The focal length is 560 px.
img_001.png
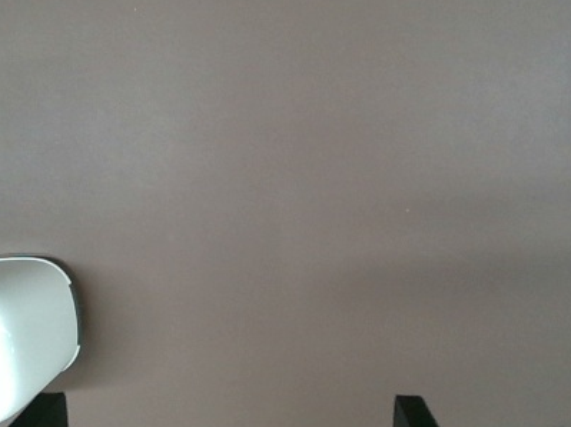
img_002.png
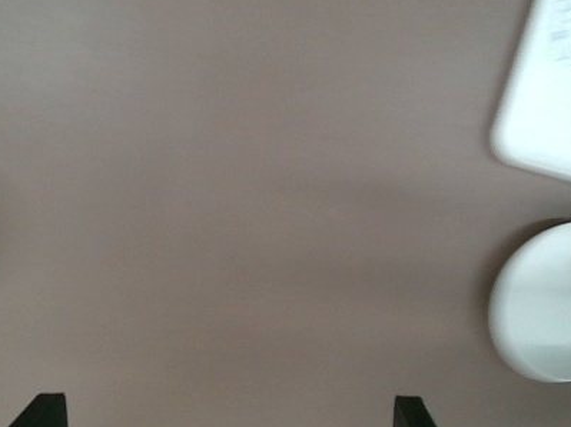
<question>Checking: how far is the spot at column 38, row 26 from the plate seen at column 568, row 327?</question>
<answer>68.0 cm.</answer>
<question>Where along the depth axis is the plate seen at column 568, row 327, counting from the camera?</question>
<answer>67.2 cm.</answer>
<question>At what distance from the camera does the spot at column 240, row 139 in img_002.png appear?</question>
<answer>58.7 cm.</answer>
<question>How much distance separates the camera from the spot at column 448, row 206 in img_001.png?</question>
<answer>61.7 cm.</answer>
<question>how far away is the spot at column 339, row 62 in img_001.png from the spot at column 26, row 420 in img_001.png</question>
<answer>53.1 cm.</answer>
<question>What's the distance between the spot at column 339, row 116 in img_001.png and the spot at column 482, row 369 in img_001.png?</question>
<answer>32.8 cm.</answer>
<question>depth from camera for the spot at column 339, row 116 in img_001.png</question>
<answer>60.6 cm.</answer>
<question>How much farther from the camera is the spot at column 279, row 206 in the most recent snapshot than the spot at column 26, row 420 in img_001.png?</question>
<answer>47.6 cm.</answer>
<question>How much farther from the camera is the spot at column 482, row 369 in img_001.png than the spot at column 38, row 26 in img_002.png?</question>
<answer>9.6 cm.</answer>
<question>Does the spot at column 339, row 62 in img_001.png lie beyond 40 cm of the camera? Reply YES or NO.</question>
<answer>YES.</answer>
